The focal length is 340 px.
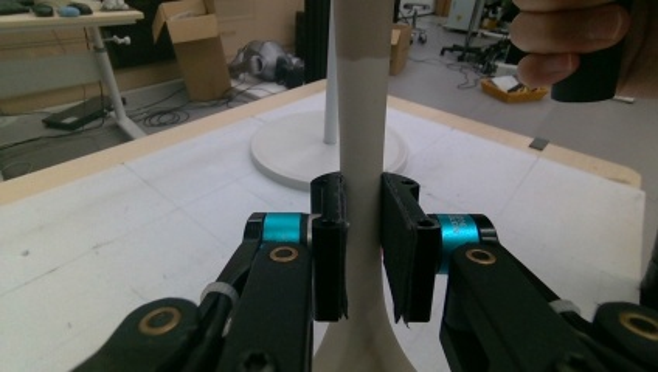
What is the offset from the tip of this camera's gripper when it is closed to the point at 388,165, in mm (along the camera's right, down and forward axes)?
(63, -33, 297)

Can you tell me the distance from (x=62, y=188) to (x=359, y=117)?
0.403 metres

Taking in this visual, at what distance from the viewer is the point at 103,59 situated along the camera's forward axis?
1679 millimetres

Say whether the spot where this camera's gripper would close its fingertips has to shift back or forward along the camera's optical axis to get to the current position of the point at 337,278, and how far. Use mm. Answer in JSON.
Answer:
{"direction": "back", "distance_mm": 33}

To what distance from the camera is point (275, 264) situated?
6.8cm

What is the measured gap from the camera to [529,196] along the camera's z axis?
15.30 inches

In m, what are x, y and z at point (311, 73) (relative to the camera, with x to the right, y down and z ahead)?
(-0.082, -0.512, 1.532)

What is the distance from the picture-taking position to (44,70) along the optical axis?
5.264 feet

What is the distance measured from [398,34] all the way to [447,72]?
66.6 centimetres

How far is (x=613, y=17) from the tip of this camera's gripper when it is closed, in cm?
11.8

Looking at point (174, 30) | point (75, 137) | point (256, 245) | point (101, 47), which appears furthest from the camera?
point (174, 30)

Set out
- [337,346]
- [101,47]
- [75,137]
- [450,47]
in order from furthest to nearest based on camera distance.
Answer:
[450,47], [75,137], [101,47], [337,346]

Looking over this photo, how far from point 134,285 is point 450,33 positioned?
4817mm

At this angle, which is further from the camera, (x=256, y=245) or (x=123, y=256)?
(x=123, y=256)

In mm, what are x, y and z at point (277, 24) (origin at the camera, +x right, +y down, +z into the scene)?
(-492, -1529, 3162)

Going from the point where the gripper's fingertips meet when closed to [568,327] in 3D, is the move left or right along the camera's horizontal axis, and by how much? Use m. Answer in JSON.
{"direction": "right", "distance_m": 0.027}

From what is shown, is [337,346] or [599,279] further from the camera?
[599,279]

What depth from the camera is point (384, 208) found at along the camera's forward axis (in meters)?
0.103

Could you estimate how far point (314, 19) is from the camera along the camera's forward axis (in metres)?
1.469

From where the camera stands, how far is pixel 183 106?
2.222 m

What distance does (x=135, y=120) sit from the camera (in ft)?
6.614

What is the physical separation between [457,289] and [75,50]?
236.5 cm

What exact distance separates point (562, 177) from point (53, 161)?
2017 millimetres

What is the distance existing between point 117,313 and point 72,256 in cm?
8.5

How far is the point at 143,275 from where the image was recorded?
0.272 m

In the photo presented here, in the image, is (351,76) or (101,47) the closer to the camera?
(351,76)

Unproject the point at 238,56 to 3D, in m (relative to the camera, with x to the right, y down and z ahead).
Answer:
(-0.722, -1.028, 2.663)
